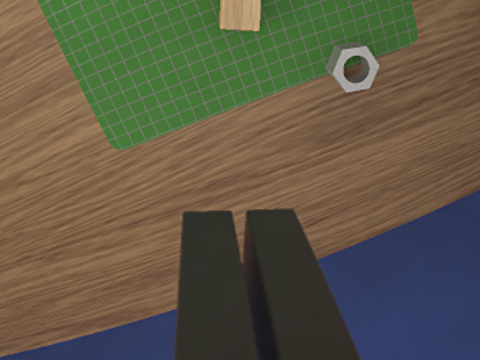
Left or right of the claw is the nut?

Right.

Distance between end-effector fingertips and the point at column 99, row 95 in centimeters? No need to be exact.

26 centimetres.

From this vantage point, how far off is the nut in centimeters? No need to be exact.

30 centimetres.

